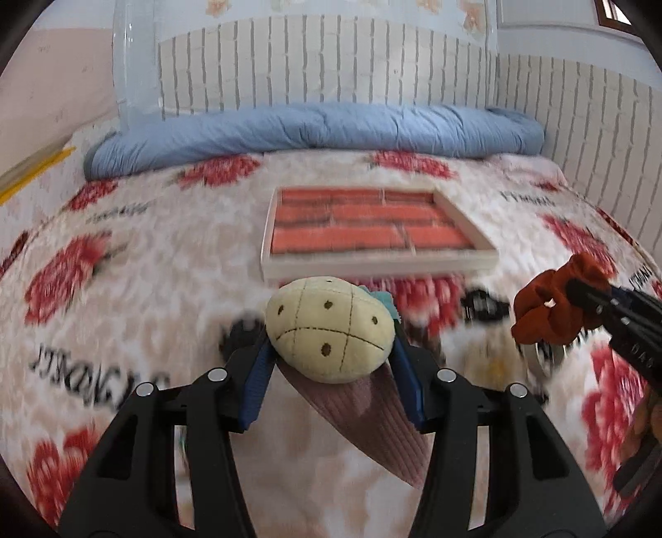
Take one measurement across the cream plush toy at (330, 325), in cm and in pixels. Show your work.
Actual size ≈ 4.3 cm
Opposite edges: (298, 371), (358, 287)
Apparent size = sqrt((358 - 298)^2 + (371 - 287)^2) = 103 px
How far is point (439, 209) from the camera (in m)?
0.475
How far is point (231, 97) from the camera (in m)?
0.965
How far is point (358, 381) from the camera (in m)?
0.100
